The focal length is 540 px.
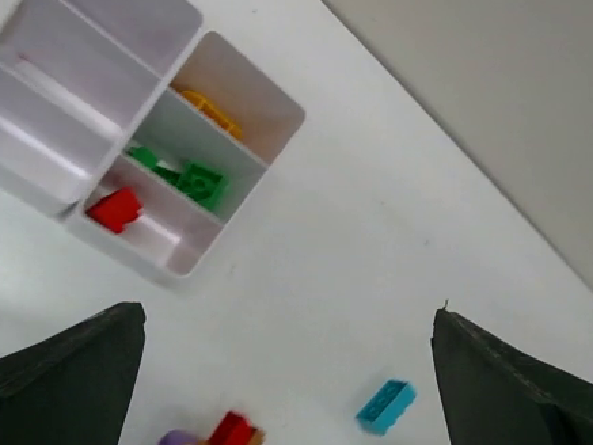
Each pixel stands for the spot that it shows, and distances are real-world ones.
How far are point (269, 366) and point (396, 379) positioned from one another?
0.17 meters

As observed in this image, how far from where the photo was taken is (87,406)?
0.11 meters

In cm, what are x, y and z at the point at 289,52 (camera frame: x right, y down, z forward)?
(-0.7, -17.9, 57.7)

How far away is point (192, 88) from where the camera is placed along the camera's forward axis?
1.440ft

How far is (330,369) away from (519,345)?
0.32 m

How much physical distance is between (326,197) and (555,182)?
31.6 centimetres

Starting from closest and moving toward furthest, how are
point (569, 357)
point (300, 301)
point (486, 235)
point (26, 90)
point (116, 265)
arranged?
point (26, 90) < point (116, 265) < point (300, 301) < point (486, 235) < point (569, 357)

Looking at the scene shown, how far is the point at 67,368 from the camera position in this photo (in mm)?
104

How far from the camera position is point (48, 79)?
433mm

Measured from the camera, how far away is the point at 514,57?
0.55 metres

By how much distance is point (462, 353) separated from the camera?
0.12m

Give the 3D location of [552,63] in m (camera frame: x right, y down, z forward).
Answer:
(0.256, -0.159, 0.536)

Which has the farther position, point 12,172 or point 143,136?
point 143,136

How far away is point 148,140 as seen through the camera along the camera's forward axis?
451mm

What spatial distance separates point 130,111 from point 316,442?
35.9cm

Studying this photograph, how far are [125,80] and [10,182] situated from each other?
0.11 m

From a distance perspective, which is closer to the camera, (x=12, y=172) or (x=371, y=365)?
(x=12, y=172)

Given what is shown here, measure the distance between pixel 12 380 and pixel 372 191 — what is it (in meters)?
0.54

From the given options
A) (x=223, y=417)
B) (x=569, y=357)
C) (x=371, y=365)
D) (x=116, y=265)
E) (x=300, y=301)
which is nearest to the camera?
(x=116, y=265)

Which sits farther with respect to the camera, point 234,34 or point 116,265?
point 234,34

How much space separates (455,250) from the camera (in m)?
0.68

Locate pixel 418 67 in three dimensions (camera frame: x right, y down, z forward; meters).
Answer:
(0.142, -0.179, 0.627)

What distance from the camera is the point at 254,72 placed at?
1.292 ft
